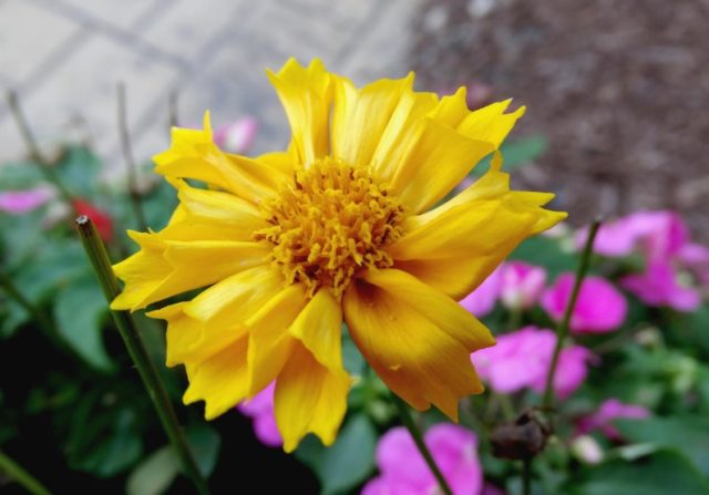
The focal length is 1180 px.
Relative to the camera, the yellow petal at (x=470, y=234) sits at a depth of 6 inches.
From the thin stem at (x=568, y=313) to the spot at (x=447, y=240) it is 1 inch.
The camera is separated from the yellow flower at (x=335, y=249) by 6 inches.
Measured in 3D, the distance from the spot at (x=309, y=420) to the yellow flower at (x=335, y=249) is 1 inch.
